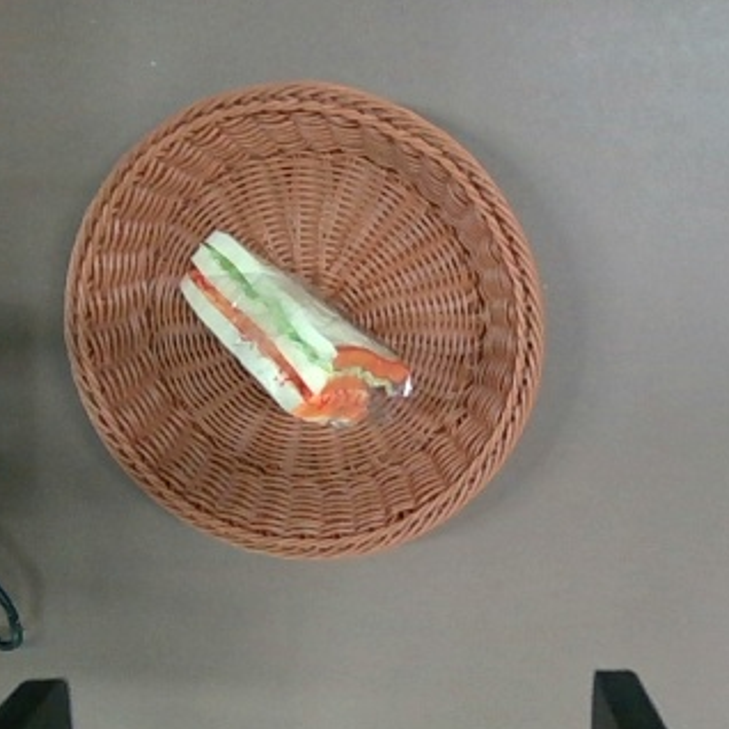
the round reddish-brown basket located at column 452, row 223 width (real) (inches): 11.5
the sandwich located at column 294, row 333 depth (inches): 19.2
